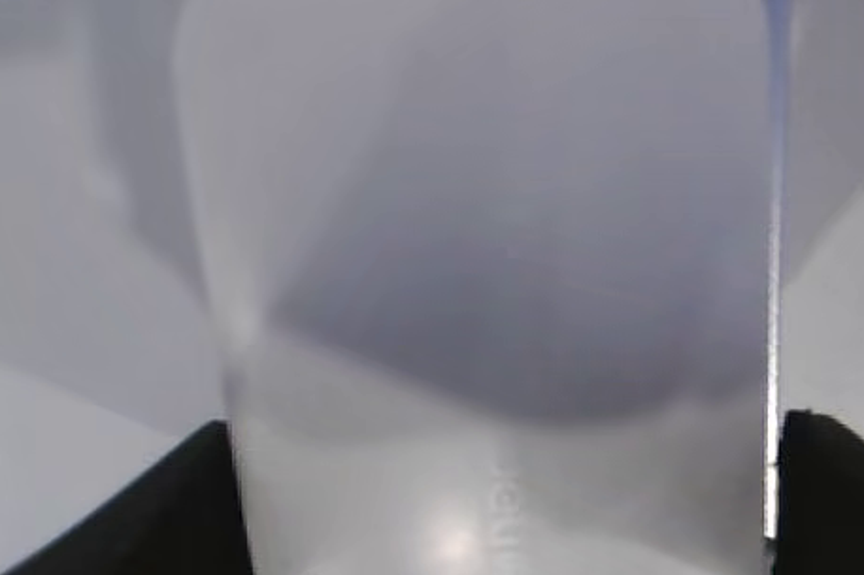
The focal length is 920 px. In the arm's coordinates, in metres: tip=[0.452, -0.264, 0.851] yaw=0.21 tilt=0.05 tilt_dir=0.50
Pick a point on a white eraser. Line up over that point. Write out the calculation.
White eraser: at (483, 296)
Spot straight below the gripper: (514, 474)
Gap right in the picture: about -0.004 m
Gap up in the picture: about 0.028 m
Picture right, in the arm's axes = (cos(yaw), sin(yaw)) = (cos(0.21), sin(0.21)) = (0.978, 0.208)
Picture up, in the arm's axes = (-sin(yaw), cos(yaw)) = (-0.208, 0.978)
Move = gap right * picture right + gap up * picture up = -0.004 * (0.978, 0.208) + 0.028 * (-0.208, 0.978) = (-0.010, 0.027) m
New position = tip + move = (0.452, -0.264) + (-0.010, 0.027) = (0.442, -0.237) m
Distance to move = sqrt((-0.010)^2 + 0.027^2) = 0.029 m
Lined up to begin with (within 0.02 m)? 0.029 >= 0.02, so no
